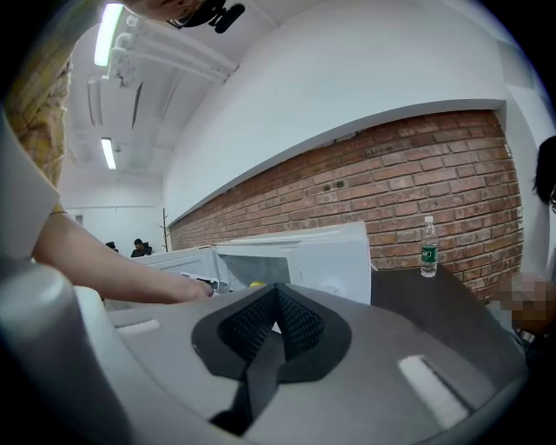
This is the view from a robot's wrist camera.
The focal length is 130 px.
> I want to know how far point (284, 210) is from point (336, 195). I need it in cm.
about 32.9 cm
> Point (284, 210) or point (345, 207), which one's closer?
point (345, 207)
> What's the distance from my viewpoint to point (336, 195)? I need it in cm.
about 62.6 cm
